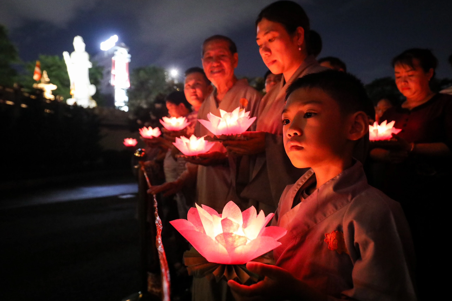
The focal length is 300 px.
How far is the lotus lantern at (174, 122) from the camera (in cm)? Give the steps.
Endpoints: (160, 123), (190, 122)
True span ≈ 26.8 cm
Apparent span = √((190 - 160)² + (123 - 122)²) = 30 px
Depth = focal length · true span / apparent span = 300 · 26.8 / 30 = 268.0 cm
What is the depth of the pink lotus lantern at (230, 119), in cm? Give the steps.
Endpoints: (202, 124), (256, 116)
True span ≈ 28.1 cm
Apparent span = √((256 - 202)² + (124 - 116)²) = 55 px
Depth = focal length · true span / apparent span = 300 · 28.1 / 55 = 153.3 cm
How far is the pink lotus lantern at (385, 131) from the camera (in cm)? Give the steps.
Endpoints: (369, 132), (401, 129)
True span ≈ 20.5 cm
Apparent span = √((401 - 369)² + (132 - 129)²) = 32 px
Depth = focal length · true span / apparent span = 300 · 20.5 / 32 = 192.2 cm
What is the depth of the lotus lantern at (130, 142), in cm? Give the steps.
Endpoints: (123, 142), (137, 142)
True span ≈ 29.0 cm
Apparent span = 137 - 123 = 14 px
Depth = focal length · true span / apparent span = 300 · 29.0 / 14 = 621.4 cm
